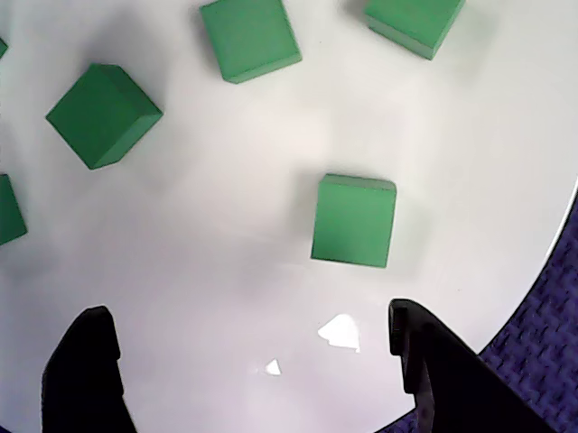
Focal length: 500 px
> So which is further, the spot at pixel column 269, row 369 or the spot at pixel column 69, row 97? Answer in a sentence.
Of the spot at pixel column 269, row 369 and the spot at pixel column 69, row 97, the more distant from the viewpoint is the spot at pixel column 269, row 369.
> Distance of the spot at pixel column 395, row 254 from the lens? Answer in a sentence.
The camera's distance to the spot at pixel column 395, row 254 comes out to 16.7 cm.
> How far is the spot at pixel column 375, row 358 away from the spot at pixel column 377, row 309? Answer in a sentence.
In the real scene, the spot at pixel column 375, row 358 and the spot at pixel column 377, row 309 are separated by 1.9 cm, point to point.
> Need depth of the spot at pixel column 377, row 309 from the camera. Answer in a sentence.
The picture puts the spot at pixel column 377, row 309 at a depth of 16.9 cm.
